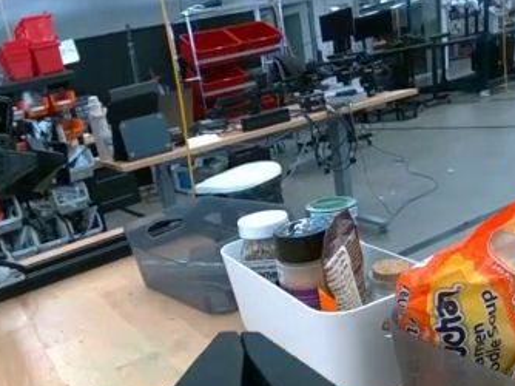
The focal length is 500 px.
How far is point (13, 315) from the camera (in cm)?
57.5
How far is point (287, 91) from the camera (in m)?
2.926
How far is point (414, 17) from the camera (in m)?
4.488
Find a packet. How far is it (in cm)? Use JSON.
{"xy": [343, 283], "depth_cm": 36.1}
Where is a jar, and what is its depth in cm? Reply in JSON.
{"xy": [301, 233], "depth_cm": 37.1}
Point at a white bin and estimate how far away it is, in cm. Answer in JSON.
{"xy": [338, 341], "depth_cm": 33.6}
